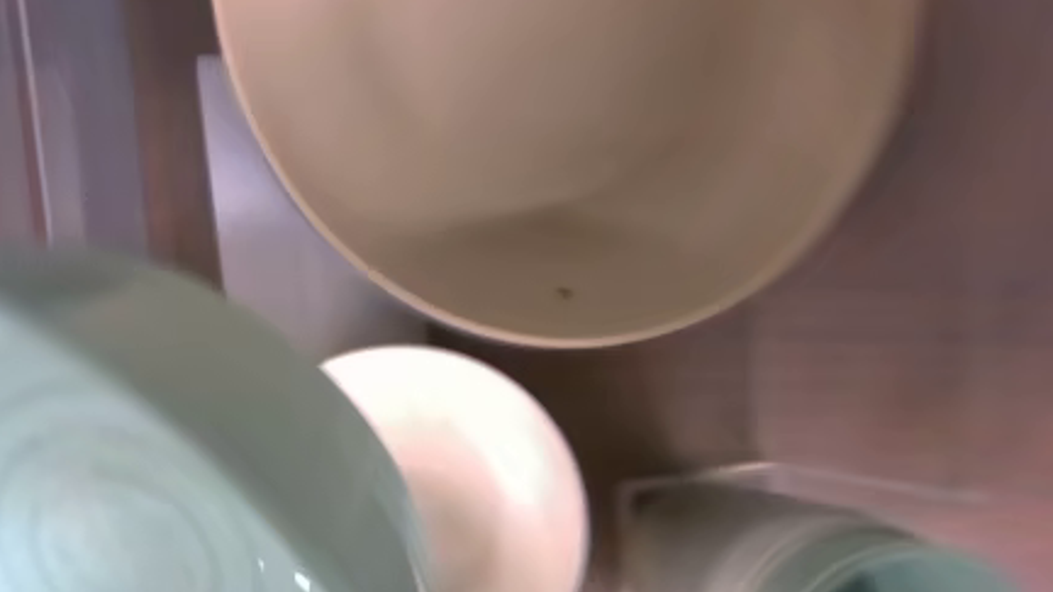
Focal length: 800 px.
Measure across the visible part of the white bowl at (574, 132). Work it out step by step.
True size ≈ 18.1 cm
Edge pixels: (266, 152), (876, 152)
Apparent size = 876 - 266 = 610 px
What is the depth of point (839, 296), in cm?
32.6
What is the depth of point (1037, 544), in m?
0.357
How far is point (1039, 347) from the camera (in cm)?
34.5
